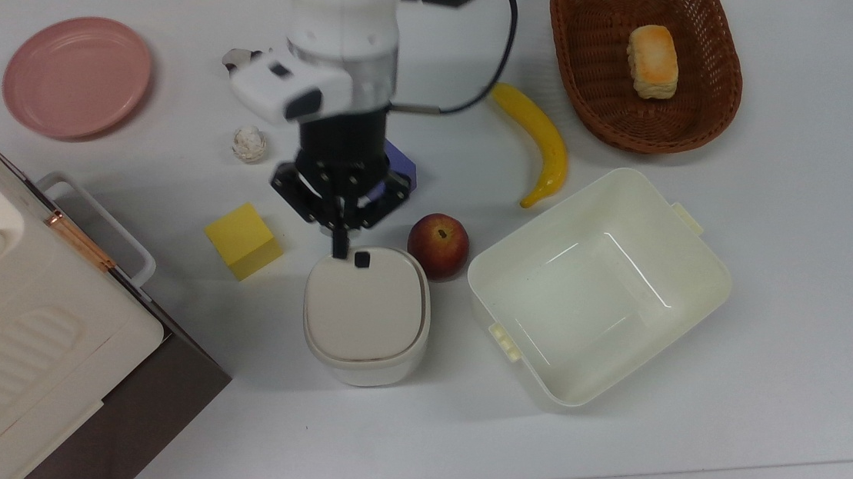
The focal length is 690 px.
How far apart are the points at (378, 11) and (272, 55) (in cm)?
9.1
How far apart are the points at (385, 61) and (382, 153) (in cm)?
9.4
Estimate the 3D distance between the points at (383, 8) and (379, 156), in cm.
13.7
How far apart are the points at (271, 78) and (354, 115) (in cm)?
7.6
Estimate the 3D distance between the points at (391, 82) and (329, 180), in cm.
11.1
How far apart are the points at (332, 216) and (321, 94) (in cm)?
15.4
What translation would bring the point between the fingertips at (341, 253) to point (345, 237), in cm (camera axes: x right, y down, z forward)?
0.8, -1.6, -2.6
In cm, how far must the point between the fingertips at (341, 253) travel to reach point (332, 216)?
5.6
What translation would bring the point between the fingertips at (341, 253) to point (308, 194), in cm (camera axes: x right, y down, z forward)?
-2.5, -5.8, -3.1
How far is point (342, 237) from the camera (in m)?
0.649
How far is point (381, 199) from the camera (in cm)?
63.2
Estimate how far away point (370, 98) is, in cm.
53.2
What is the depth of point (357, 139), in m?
0.556
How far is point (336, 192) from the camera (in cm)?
61.7
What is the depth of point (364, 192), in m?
0.615
